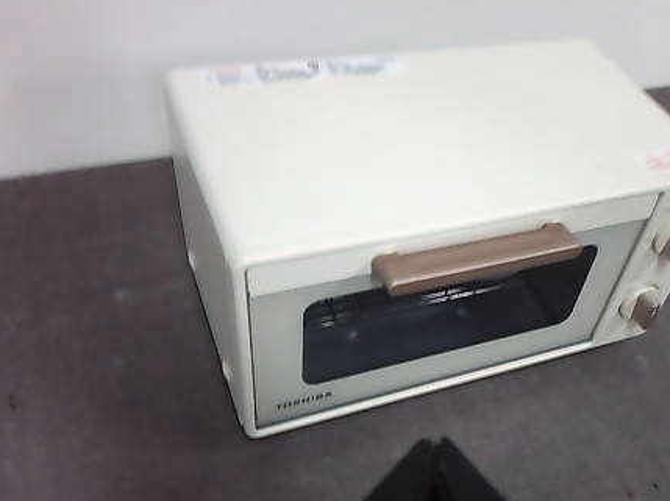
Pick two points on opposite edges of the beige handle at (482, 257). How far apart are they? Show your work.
Real size ≈ 13.2 cm
Edges: (376, 277), (576, 241)
Apparent size = sqrt((576 - 376)^2 + (277 - 241)^2) = 203 px
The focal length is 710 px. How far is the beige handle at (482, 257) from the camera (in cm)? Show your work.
Depth = focal length * real size / apparent size = 710 * 13.2 / 203 = 46.2 cm
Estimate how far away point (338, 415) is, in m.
0.57
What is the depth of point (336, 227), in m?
0.41
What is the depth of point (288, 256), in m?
0.40
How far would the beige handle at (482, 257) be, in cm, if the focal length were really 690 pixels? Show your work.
Depth = focal length * real size / apparent size = 690 * 13.2 / 203 = 44.9 cm
